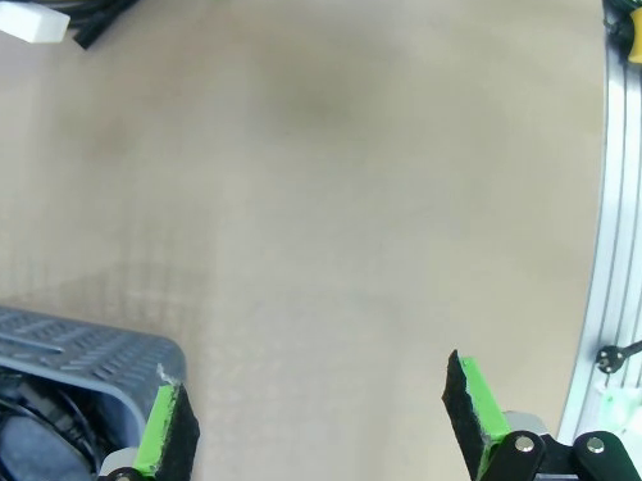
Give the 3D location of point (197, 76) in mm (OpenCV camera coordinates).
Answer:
(-89, -120, 316)

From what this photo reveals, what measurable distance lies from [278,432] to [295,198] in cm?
17.7

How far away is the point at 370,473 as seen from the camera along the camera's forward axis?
0.339 m

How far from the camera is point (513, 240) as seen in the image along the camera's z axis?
333 mm

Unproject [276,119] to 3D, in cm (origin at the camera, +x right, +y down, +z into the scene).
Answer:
(-3.2, -8.5, 32.1)

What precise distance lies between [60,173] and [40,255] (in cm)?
6.6

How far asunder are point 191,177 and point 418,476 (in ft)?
0.962

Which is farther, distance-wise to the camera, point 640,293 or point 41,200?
point 640,293

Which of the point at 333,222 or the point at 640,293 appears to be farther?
the point at 640,293

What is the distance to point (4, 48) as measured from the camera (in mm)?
305

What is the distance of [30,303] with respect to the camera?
319 millimetres

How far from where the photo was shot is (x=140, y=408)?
20.2cm

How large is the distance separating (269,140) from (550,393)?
30.2 centimetres

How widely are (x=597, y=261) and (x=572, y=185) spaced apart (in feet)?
0.679

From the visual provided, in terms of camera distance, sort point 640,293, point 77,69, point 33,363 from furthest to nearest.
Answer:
point 640,293 > point 77,69 > point 33,363

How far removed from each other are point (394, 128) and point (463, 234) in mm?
92

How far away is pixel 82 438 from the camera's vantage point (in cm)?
27.3

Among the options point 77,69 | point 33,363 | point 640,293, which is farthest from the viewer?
point 640,293

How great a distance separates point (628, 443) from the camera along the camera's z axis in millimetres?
456

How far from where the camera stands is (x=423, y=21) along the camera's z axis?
32.1cm

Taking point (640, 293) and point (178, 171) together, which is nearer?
point (178, 171)

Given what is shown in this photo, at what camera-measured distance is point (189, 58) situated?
31.5 centimetres

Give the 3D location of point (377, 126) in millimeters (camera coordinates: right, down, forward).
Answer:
(40, -82, 324)
